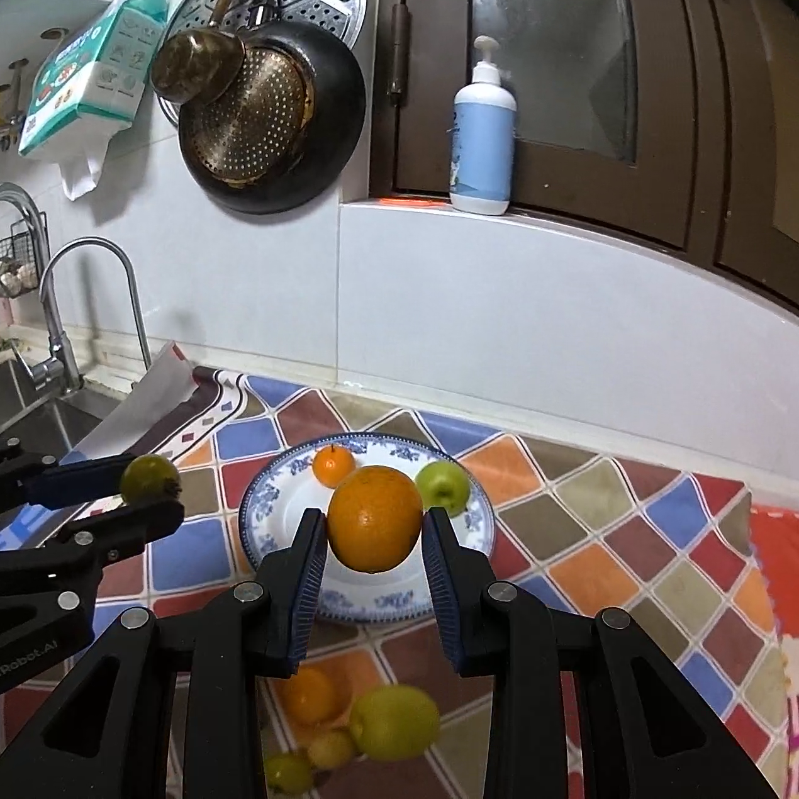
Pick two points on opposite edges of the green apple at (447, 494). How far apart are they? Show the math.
Actual size ≈ 5.0 cm
Endpoints: (435, 462), (455, 516)
Apparent size = √((455 − 435)² + (516 − 462)²) = 58 px
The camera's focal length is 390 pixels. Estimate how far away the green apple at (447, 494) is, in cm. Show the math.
Distance = focal length × actual size ÷ apparent size = 390 × 5.0 ÷ 58 = 33.6 cm
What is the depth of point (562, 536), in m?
0.315
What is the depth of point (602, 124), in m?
0.270
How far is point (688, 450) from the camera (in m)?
0.334
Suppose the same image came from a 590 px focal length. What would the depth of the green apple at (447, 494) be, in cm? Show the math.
Distance = focal length × actual size ÷ apparent size = 590 × 5.0 ÷ 58 = 50.9 cm
